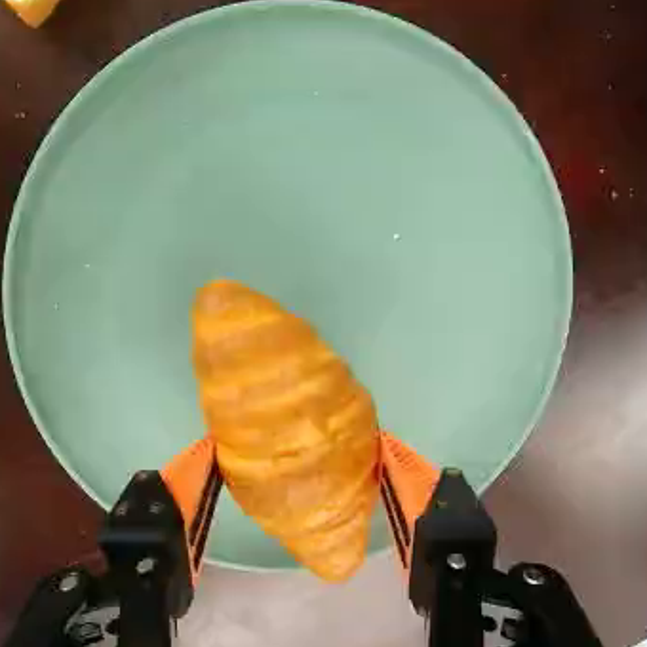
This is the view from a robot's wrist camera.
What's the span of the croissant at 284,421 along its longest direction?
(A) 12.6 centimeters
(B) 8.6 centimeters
(A) 12.6 centimeters
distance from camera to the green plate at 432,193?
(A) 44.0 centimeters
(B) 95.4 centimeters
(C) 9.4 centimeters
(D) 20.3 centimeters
(D) 20.3 centimeters
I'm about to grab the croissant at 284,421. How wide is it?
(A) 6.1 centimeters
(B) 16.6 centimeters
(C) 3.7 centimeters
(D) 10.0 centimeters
(A) 6.1 centimeters
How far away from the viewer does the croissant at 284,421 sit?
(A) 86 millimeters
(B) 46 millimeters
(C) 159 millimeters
(C) 159 millimeters
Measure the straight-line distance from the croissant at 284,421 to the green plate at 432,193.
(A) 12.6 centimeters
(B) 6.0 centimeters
(A) 12.6 centimeters
